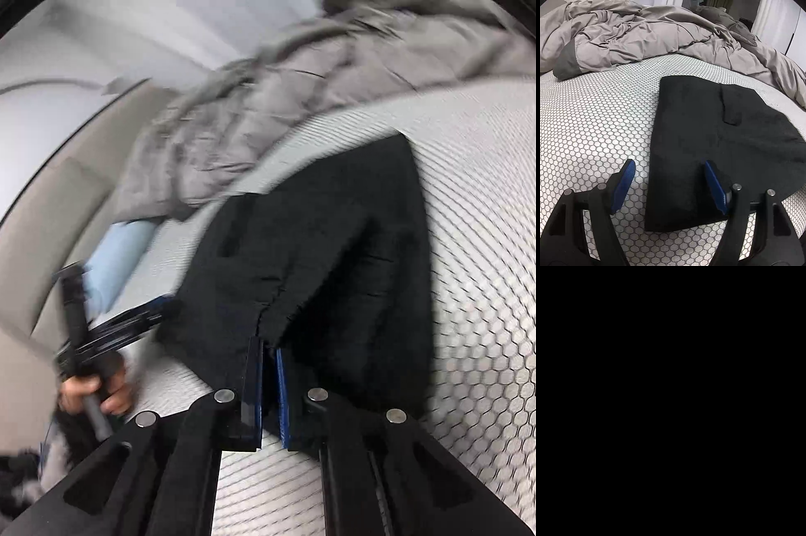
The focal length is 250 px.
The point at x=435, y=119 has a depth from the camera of 23.2 centimetres.
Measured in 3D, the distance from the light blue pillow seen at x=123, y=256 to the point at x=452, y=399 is 92.5 centimetres.
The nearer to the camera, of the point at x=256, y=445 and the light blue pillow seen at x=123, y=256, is the point at x=256, y=445.
